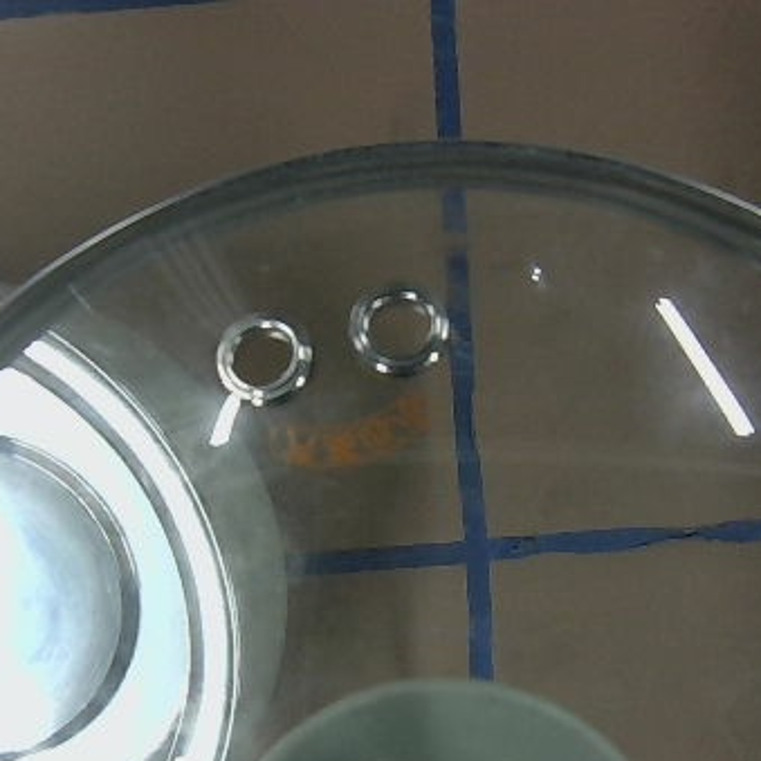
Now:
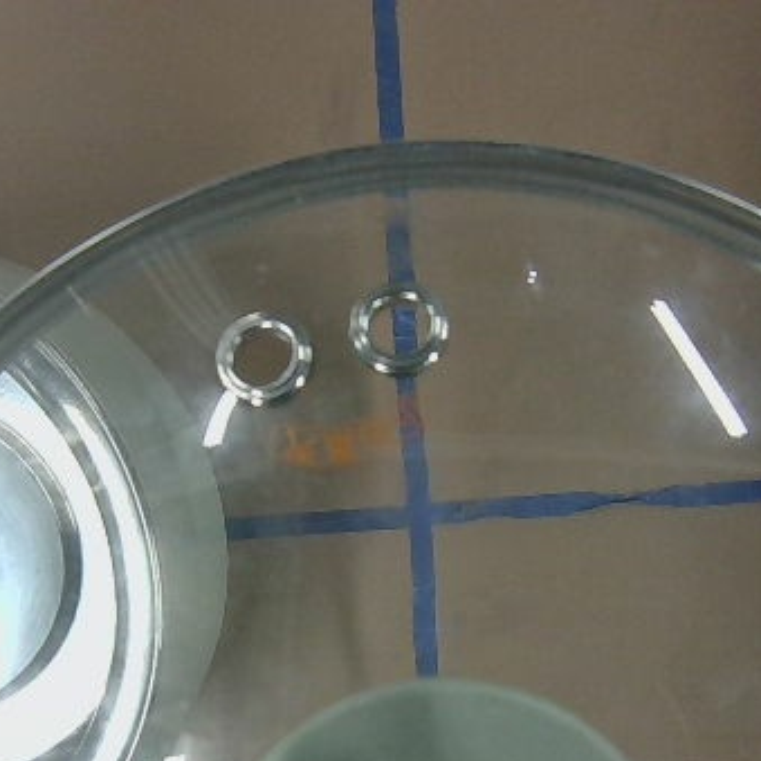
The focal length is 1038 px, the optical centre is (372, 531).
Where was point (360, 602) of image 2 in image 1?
[415, 640]
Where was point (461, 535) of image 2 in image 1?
[518, 571]
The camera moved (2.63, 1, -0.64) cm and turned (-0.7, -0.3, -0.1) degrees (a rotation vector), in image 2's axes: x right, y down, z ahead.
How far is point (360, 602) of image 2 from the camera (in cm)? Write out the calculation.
Match in image 1: (415, 640)
Lens distortion: small
With the camera's turn undone = (415, 640) rotated by (0.7, 0.3, 0.1) degrees = (420, 627)
Disparity in x = 420 - 360 = 60 px
Pixels from centre = 420 - 372 = 48 px
Depth = (focal length * move right - pixels from centre * move ahead) / disparity = (1038 * 2.63 - 48 * (-0.64)) / 60 = (2729.94 - (-30.72)) / 60 = 2760.66 / 60 = 46.0 cm
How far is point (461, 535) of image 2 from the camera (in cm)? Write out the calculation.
Match in image 1: (518, 571)
Lens distortion: small
With the camera's turn undone = (518, 571) rotated by (0.7, 0.3, 0.1) degrees = (523, 559)
Disparity in x = 523 - 461 = 62 px
Pixels from centre = 523 - 372 = 151 px
Depth = (focal length * move right - pixels from centre * move ahead) / disparity = (1038 * 2.63 - 151 * (-0.64)) / 62 = (2729.94 - (-96.64)) / 62 = 2826.58 / 62 = 45.6 cm
